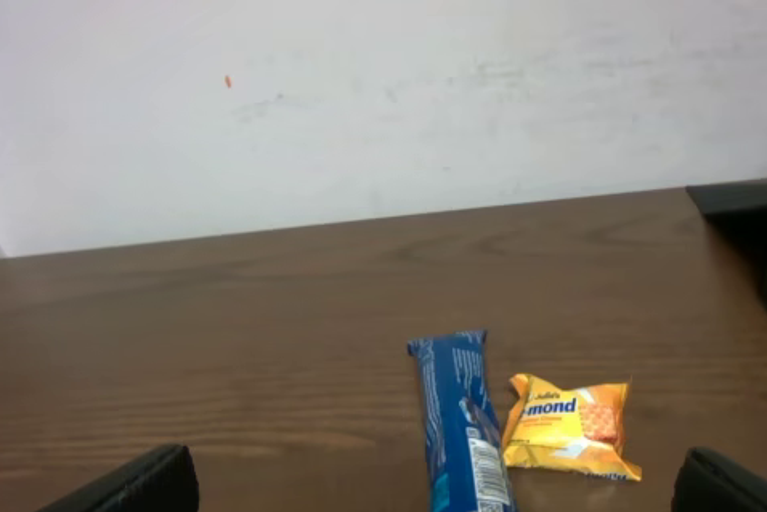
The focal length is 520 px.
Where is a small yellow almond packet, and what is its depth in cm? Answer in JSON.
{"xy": [564, 427], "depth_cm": 27.8}
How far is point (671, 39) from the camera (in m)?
0.520
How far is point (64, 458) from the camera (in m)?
0.334
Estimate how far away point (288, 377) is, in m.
0.380
